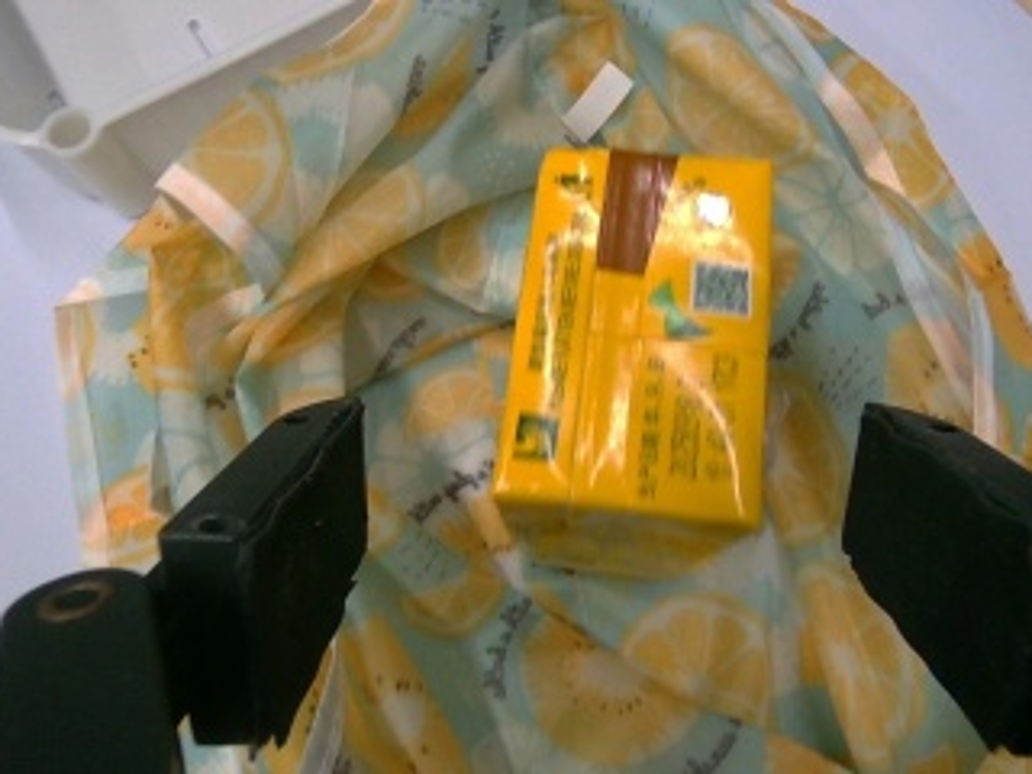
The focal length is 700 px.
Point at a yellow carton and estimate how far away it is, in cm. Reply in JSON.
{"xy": [636, 401], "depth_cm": 11.5}
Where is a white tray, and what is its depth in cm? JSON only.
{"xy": [88, 82], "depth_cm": 24.7}
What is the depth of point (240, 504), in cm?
7.1
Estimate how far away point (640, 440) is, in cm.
11.4
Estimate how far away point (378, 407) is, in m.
0.213
